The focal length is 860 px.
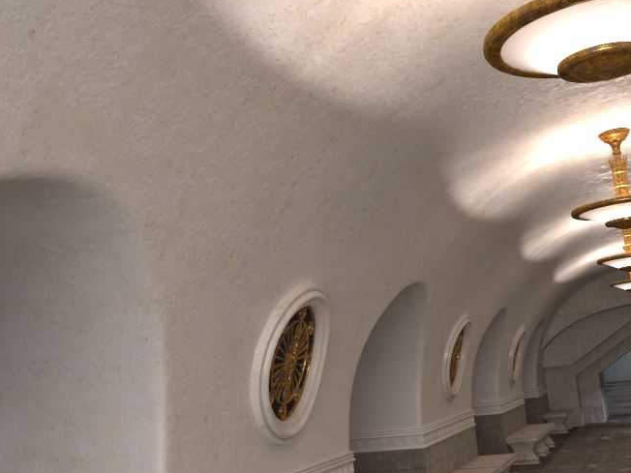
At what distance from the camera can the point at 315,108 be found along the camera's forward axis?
4.97 m

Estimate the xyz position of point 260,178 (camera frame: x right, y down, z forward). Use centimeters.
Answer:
(-32, -34, 505)

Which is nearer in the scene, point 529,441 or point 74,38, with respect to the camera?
point 74,38

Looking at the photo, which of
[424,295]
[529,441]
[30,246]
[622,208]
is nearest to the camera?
[30,246]

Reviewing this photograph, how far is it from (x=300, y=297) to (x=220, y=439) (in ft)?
4.02

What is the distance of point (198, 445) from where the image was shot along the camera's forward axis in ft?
17.4

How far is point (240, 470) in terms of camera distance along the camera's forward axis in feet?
19.1

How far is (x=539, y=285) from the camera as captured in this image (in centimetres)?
1647

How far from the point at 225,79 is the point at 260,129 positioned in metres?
0.59

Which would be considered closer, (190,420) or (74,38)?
(74,38)

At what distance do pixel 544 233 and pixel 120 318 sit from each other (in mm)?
8910

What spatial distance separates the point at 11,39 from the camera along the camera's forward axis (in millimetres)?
3042

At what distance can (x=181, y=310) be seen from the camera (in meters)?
4.92

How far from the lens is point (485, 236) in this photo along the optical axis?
10275 millimetres

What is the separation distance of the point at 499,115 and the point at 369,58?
7.50ft

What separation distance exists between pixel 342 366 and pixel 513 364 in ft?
35.7

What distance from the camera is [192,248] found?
4.79 m

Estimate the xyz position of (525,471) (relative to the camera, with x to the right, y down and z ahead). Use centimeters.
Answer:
(368, 411, 1471)

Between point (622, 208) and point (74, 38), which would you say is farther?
point (622, 208)

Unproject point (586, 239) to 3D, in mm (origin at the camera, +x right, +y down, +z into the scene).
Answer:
(4753, 50, 14843)

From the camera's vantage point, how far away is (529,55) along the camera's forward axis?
3690 mm

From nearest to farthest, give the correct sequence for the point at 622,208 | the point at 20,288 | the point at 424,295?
the point at 20,288 < the point at 622,208 < the point at 424,295

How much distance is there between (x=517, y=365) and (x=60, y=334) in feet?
47.2
